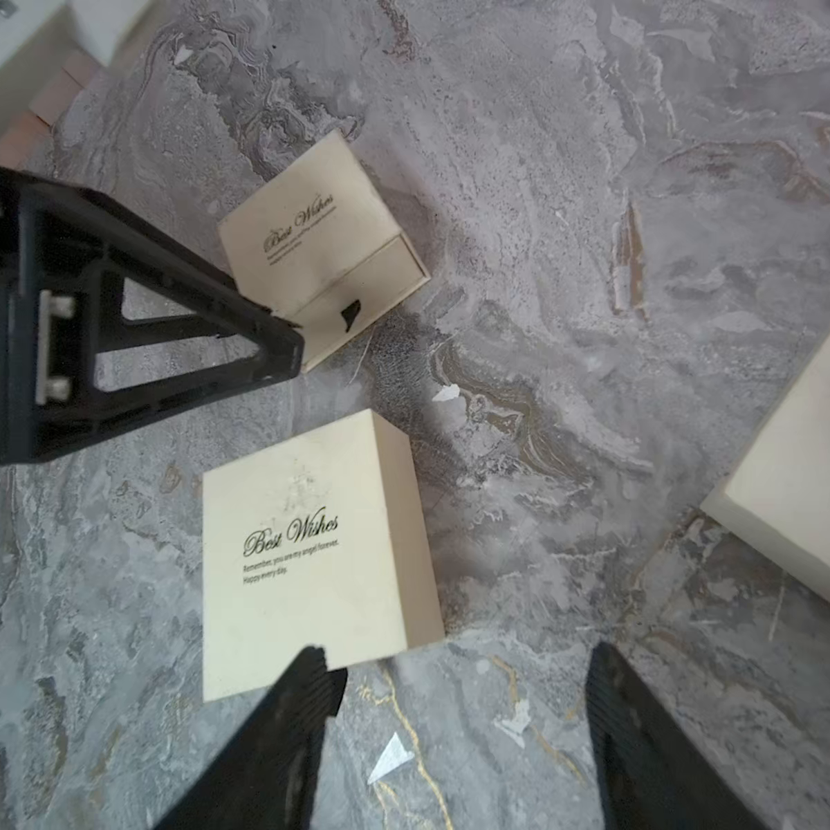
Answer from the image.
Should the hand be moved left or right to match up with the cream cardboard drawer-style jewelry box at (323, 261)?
Left
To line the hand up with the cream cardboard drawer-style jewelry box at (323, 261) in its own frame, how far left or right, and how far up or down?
6.2 cm to the left / 5.1 cm up
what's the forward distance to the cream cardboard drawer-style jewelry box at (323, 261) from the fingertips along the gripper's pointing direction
14.7 cm
